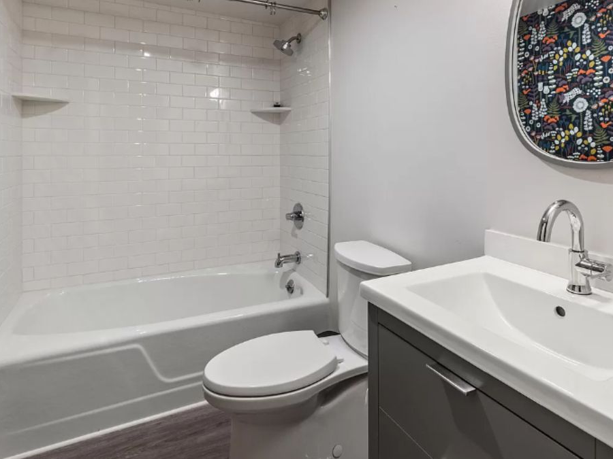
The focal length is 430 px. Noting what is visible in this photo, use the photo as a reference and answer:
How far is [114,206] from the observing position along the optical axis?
2.85m

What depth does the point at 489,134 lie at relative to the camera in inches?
54.1

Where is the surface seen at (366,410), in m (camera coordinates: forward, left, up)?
(1.76, -0.25, -0.75)

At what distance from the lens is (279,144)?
3231 millimetres

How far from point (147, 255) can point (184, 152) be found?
737 millimetres

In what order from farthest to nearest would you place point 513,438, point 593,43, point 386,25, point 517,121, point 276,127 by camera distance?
point 276,127 → point 386,25 → point 517,121 → point 593,43 → point 513,438

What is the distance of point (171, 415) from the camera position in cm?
219

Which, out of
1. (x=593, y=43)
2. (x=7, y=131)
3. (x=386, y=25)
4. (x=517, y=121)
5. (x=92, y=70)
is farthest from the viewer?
(x=92, y=70)

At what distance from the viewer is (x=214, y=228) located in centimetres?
312

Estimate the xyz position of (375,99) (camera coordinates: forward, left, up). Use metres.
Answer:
(2.01, -0.33, 0.62)

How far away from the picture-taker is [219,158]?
3.08 m

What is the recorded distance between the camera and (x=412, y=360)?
0.96 meters

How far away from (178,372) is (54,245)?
1.21 m

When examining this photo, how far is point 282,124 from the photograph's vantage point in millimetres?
3176

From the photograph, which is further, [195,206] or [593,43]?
[195,206]

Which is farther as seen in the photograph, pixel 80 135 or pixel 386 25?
pixel 80 135

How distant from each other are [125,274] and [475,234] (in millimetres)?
2323

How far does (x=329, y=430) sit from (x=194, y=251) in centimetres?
176

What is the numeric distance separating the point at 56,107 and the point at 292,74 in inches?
57.5

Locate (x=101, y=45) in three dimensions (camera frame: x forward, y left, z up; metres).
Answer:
(2.71, 1.24, 1.13)

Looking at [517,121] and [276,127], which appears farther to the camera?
[276,127]

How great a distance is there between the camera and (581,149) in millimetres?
1083

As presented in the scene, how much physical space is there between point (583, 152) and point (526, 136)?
0.19 meters
